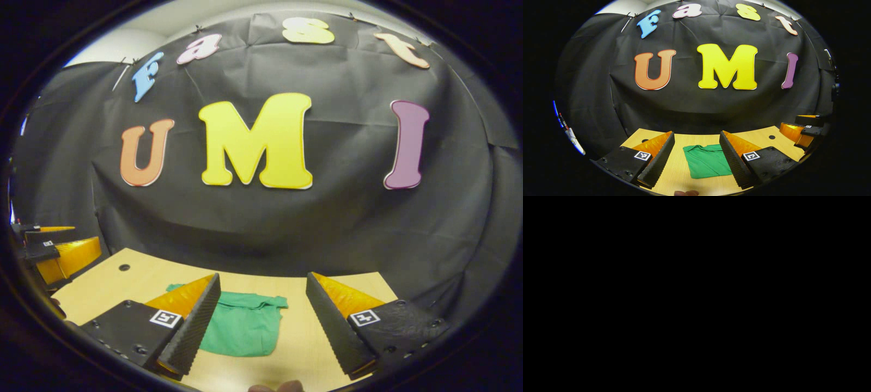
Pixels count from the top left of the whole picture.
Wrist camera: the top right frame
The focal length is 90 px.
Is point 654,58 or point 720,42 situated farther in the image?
point 654,58

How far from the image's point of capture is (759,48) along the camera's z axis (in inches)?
11.32

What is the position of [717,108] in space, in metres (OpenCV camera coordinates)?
(0.101, 0.050, 0.415)

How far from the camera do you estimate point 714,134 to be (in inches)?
18.75

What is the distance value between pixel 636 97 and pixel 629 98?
0.067 meters

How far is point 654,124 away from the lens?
1.616ft

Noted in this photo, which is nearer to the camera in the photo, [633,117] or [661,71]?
[661,71]

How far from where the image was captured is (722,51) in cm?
33.7

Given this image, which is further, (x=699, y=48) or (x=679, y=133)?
(x=679, y=133)

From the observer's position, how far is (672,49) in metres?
0.361

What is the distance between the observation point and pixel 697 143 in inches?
16.34

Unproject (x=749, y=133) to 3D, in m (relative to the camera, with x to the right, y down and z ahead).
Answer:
(0.335, 0.246, 0.436)

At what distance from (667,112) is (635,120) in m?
0.289

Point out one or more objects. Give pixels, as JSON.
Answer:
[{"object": "table", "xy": [675, 174]}]

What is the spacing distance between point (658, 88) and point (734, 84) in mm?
372

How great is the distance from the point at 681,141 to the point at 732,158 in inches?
16.54

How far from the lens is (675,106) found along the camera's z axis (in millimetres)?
432

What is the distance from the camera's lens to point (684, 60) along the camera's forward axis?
37.1cm
